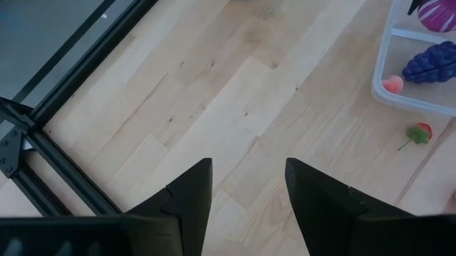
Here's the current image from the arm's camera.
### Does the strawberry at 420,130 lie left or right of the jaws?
right

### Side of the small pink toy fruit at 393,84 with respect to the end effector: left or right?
right

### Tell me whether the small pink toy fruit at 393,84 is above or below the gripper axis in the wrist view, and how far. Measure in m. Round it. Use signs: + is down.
-0.01

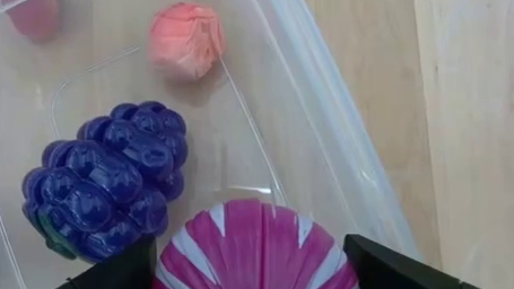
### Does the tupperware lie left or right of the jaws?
left

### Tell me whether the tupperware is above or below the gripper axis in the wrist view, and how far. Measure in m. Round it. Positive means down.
-0.04

